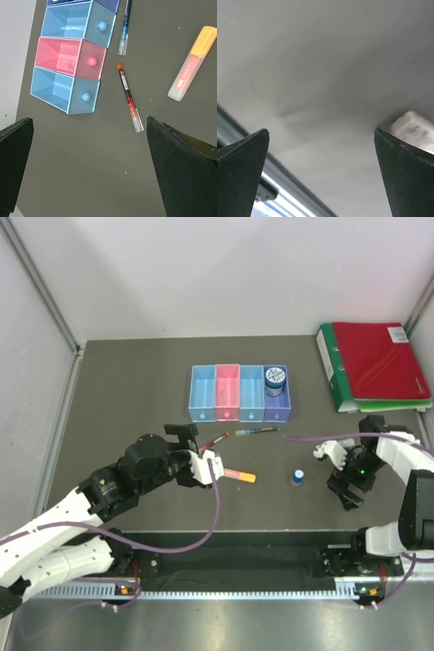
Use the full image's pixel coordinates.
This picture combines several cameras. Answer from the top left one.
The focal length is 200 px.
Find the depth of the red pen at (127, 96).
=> Maybe 37.7 cm.
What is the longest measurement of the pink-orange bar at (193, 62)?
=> It's about 11.9 cm long.
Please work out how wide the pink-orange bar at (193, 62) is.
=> Approximately 2.3 cm.
